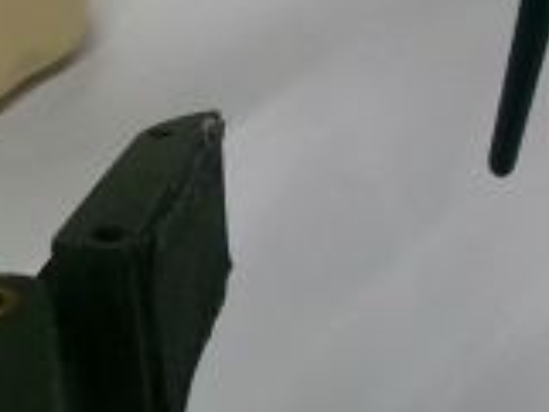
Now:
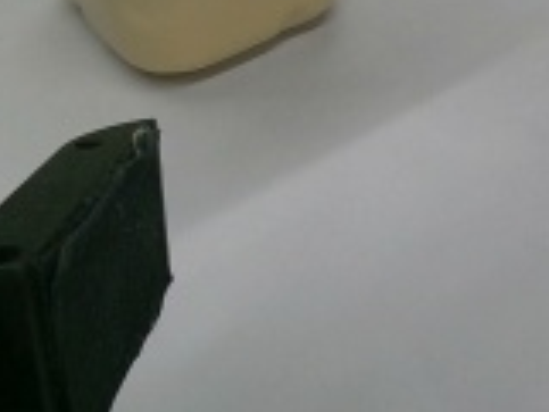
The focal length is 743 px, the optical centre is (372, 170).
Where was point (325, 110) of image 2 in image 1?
[80, 178]
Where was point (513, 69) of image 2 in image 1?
[312, 87]
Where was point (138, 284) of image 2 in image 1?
on the gripper
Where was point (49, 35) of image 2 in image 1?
out of view
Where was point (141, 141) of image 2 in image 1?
on the gripper
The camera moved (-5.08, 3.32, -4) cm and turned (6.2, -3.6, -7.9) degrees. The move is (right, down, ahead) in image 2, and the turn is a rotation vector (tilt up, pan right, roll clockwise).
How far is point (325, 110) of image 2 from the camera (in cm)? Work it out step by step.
Match in image 1: (80, 178)
Lens distortion: small
With the camera's turn undone = (80, 178) rotated by (-6.2, 3.6, 7.9) degrees = (128, 221)
Parallax in x = 128 − 325 = -197 px
Pixels from centre = 128 − 372 = -244 px
Depth = (focal length × move right − pixels from centre × move ahead) ÷ parallax = (743 × (-5.08) − (-244) × (-4)) ÷ (-197) = (-3774.44 − 976) ÷ (-197) = -4750.44 ÷ (-197) = 24.1 cm
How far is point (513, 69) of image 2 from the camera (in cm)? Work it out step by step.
Match in image 1: (312, 87)
Lens distortion: small
With the camera's turn undone = (312, 87) rotated by (-6.2, 3.6, 7.9) degrees = (365, 163)
Parallax in x = 365 − 513 = -148 px
Pixels from centre = 365 − 372 = -7 px
Depth = (focal length × move right − pixels from centre × move ahead) ÷ parallax = (743 × (-5.08) − (-7) × (-4)) ÷ (-148) = (-3774.44 − 28) ÷ (-148) = -3802.44 ÷ (-148) = 25.7 cm
